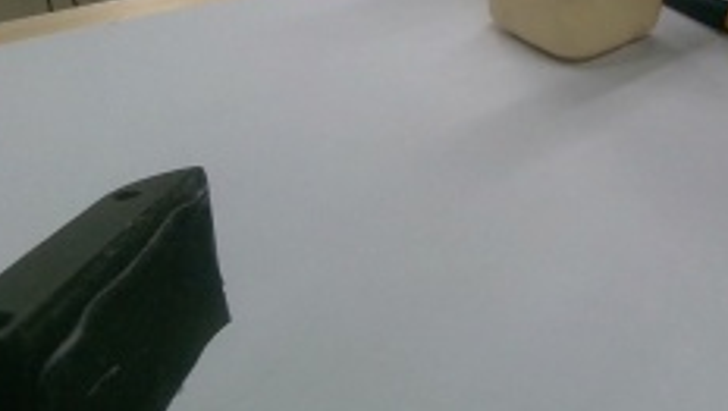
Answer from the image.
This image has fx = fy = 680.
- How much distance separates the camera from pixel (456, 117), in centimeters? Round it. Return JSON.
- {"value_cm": 32}
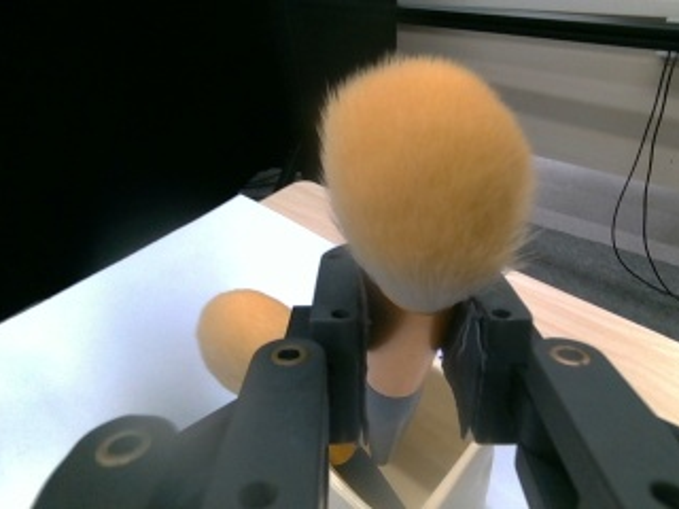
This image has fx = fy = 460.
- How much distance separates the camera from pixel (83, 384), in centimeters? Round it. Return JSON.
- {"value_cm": 40}
